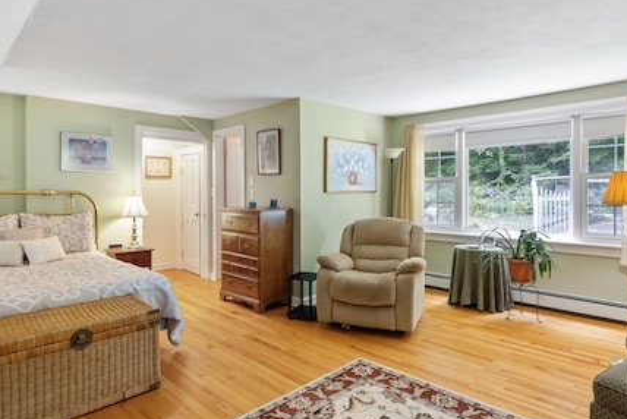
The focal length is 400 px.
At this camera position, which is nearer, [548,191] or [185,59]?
[185,59]

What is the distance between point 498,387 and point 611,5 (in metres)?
2.37

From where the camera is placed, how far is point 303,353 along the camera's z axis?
3.16 m

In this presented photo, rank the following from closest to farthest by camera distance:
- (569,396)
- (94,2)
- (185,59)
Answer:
1. (94,2)
2. (569,396)
3. (185,59)

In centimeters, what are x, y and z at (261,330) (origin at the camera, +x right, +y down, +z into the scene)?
(-48, 111, 369)

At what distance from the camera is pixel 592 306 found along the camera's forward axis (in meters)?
3.98

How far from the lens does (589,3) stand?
2.14 metres

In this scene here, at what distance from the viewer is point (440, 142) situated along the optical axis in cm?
522

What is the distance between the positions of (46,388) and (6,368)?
0.24 m

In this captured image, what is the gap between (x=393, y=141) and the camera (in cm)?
560

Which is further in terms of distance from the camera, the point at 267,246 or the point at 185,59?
the point at 267,246

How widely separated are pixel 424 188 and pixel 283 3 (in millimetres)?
3668

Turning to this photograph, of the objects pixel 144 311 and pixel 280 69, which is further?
pixel 280 69

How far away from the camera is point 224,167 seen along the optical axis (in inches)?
223

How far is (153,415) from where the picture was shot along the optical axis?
7.60ft

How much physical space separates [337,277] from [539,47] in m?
2.41

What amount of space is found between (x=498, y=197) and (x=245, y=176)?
3141mm

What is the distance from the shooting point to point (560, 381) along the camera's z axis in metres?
2.66

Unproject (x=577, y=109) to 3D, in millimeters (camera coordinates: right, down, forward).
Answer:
(2739, -1044, 4059)

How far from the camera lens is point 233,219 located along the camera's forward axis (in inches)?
178

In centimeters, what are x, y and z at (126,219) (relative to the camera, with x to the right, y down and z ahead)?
(-232, 11, 496)

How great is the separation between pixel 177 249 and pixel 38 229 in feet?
9.38

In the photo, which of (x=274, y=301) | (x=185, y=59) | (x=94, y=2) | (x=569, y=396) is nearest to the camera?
(x=94, y=2)
